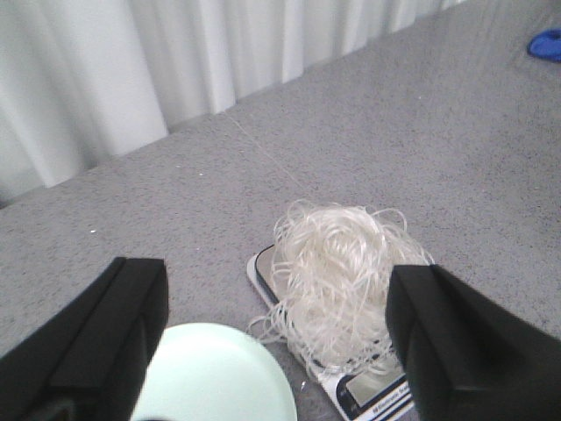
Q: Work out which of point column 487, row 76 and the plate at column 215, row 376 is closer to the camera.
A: The plate at column 215, row 376 sits closer.
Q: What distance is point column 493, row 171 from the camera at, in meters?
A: The depth is 0.594 m.
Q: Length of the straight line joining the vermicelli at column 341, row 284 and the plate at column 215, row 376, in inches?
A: Approximately 6.0 in.
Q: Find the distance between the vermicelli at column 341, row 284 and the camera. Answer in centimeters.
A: The camera is 38.2 cm from the vermicelli at column 341, row 284.
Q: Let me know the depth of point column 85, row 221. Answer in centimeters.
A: About 54.9 cm.
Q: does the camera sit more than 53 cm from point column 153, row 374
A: no
